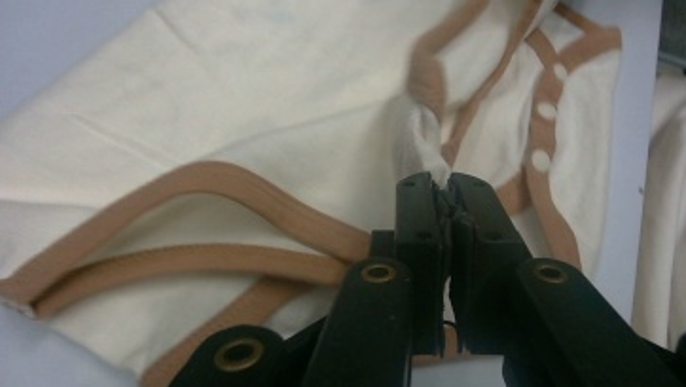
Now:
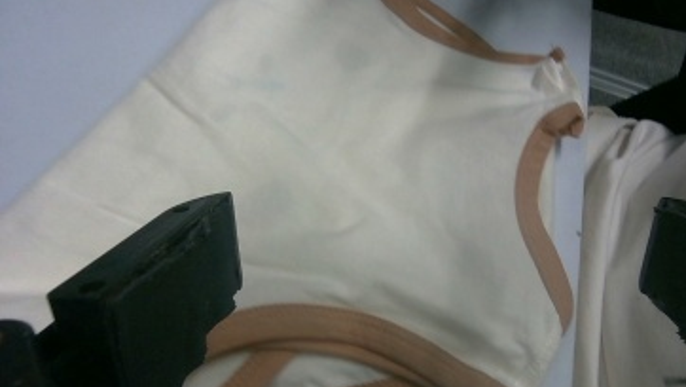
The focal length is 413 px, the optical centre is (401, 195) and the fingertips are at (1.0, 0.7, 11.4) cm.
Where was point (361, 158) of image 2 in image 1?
[370, 91]
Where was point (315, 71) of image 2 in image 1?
[328, 2]
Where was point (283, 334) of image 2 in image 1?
[295, 269]
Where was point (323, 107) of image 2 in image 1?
[333, 38]
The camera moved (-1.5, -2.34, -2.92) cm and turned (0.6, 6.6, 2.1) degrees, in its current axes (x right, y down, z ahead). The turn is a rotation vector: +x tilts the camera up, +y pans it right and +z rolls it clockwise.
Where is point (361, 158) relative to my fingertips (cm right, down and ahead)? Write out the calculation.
Same point in image 1: (370, 91)
Lens distortion: small
Corrected for the turn = (370, 91) rotated by (-0.6, -6.6, -2.1) degrees = (318, 96)
Shift in y = 96 - 158 = -62 px
Pixels from centre = 96 - 195 = -99 px
Depth = (focal length * move down - pixels from centre * move ahead) / shift = (413 * (-2.34) - (-99) * (-2.92)) / (-62) = (-966.42 - 289.08) / (-62) = -1255.5 / (-62) = 20.2 cm
Right of the camera = (x - centre x) * depth / focal length = (361 - 401) * 20.2 / 413 = -2.0 cm
Down from the camera = (y - centre y) * depth / focal length = (158 - 195) * 20.2 / 413 = -1.8 cm
Offset = (right, down, depth) - fingertips = (-2.0, -1.8, 20.2) - (1.0, 0.7, 11.4) = (-3.0, -2.5, 8.8) cm
Between the fingers? no
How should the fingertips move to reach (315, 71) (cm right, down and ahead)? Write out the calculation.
Same point in image 1: (328, 2)
Lens distortion: small
Corrected for the turn = (328, 2) rotated by (-0.6, -6.6, -2.1) degrees = (271, 6)
Shift in y = 6 - 71 = -65 px
Pixels from centre = 6 - 195 = -189 px
Depth = (focal length * move down - pixels from centre * move ahead) / shift = (413 * (-2.34) - (-189) * (-2.92)) / (-65) = (-966.42 - 551.88) / (-65) = -1518.3 / (-65) = 23.4 cm
Right of the camera = (x - centre x) * depth / focal length = (315 - 401) * 23.4 / 413 = -4.9 cm
Down from the camera = (y - centre y) * depth / focal length = (71 - 195) * 23.4 / 413 = -7.0 cm
Offset = (right, down, depth) - fingertips = (-4.9, -7.0, 23.4) - (1.0, 0.7, 11.4) = (-5.9, -7.7, 12.0) cm
Between the fingers? no
